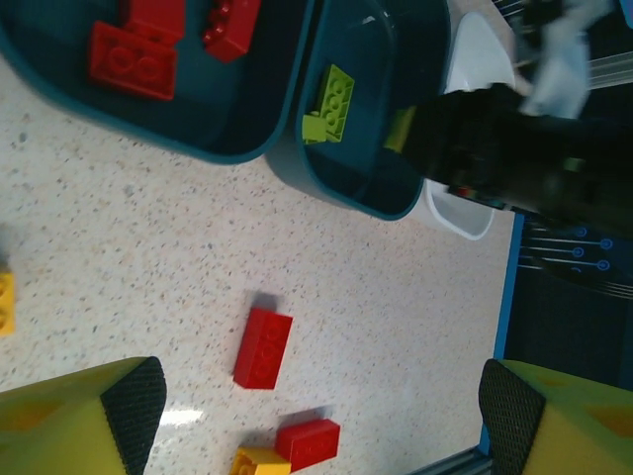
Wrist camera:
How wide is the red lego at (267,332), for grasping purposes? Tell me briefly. Somewhere near 3.6 cm.
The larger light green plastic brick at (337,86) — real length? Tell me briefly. Approximately 6.5 cm.
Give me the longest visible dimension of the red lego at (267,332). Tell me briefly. Somewhere around 6.3 cm.
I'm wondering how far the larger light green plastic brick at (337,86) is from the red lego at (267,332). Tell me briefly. It's about 23.5 cm.
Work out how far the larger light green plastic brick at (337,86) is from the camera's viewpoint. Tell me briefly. Around 36.5 cm.
